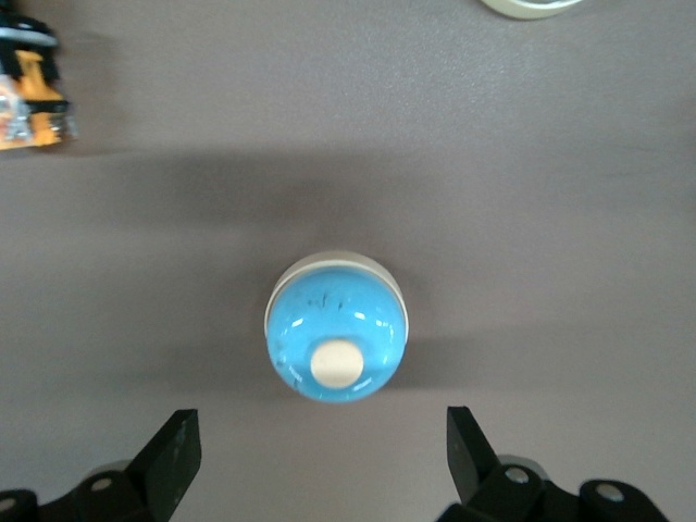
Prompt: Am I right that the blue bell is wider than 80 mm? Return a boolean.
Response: false

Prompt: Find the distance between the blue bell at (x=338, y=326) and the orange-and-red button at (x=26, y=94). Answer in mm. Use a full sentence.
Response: Going straight from the blue bell to the orange-and-red button covers 142 mm.

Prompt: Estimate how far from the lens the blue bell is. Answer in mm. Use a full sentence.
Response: In camera coordinates, the blue bell has a depth of 160 mm.

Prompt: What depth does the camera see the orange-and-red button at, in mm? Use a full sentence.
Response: The z-distance from the camera to the orange-and-red button is 151 mm.

